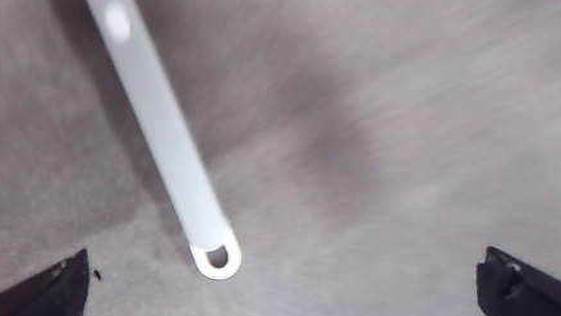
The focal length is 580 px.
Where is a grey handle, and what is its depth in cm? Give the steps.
Pixel: (153, 119)
Edges: (134, 113), (174, 96)
Span in the image = √((174 − 134)² + (113 − 96)²) = 43 px
Physical span ≈ 2.0 cm
Distance from the camera = focal length × physical span / span in the image = 580 × 2.0 / 43 = 27.0 cm
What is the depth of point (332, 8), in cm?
30.4
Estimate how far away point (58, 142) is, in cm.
26.7
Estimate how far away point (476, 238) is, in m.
0.292
